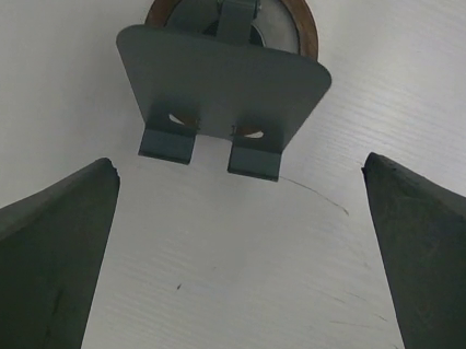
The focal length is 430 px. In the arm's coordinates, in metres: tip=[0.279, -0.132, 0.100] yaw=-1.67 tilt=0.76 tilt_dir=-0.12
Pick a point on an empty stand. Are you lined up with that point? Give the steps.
Empty stand: at (221, 83)
Where the gripper would land, going straight down: (240, 138)
Gap right in the image: about -0.007 m
Gap up in the image: about 0.028 m
Image right, in the arm's axes = (cos(yaw), sin(yaw)) = (cos(-1.67), sin(-1.67)) = (-0.099, -0.995)
Image up, in the arm's axes = (-sin(yaw), cos(yaw)) = (0.995, -0.099)
Move = gap right * image right + gap up * image up = -0.007 * (-0.099, -0.995) + 0.028 * (0.995, -0.099) = (0.029, 0.004) m
Target = tip + move = (0.279, -0.132) + (0.029, 0.004) = (0.308, -0.128) m
Distance to move = sqrt(0.029^2 + 0.004^2) = 0.029 m
Lined up (within 0.02 m)? 0.029 >= 0.02, so no
